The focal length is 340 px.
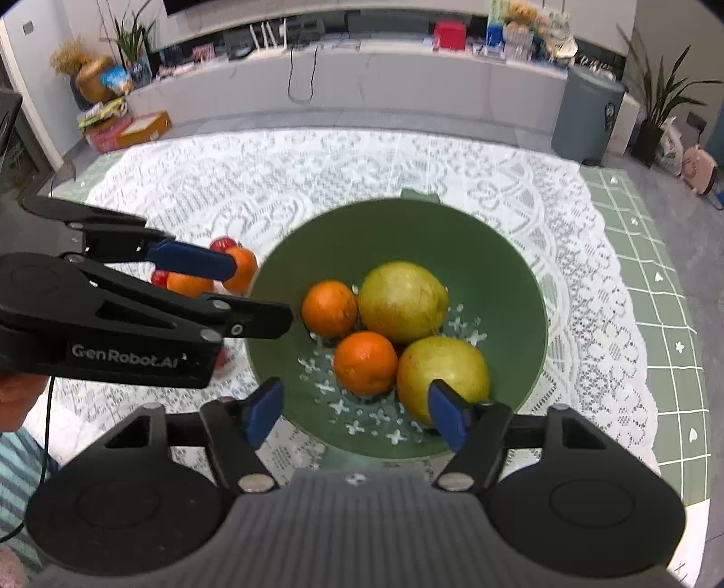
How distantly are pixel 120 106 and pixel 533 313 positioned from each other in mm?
2345

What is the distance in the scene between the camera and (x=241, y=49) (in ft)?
4.546

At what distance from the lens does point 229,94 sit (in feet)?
4.722

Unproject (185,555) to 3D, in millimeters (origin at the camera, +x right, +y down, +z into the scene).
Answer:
(-24, 36, 31)

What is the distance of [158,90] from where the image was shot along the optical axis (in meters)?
1.429

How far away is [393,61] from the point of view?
1203 millimetres

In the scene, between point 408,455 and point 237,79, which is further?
point 237,79

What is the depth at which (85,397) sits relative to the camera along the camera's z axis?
0.257 metres

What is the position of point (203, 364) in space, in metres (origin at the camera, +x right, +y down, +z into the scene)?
(-0.050, 0.022, 0.097)

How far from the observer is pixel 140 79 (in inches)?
57.09

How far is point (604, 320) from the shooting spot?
27.3cm

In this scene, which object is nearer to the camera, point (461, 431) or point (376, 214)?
point (461, 431)

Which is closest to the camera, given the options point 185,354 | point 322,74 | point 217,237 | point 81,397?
point 185,354

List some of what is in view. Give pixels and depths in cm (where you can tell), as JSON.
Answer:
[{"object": "green checked mat", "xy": [657, 281]}, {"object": "green bowl", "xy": [407, 226], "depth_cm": 27.1}]

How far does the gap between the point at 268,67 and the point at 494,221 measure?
1.484m

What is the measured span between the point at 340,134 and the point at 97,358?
501 millimetres

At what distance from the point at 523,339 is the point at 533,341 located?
15 millimetres

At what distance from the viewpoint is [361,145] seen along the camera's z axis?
469mm
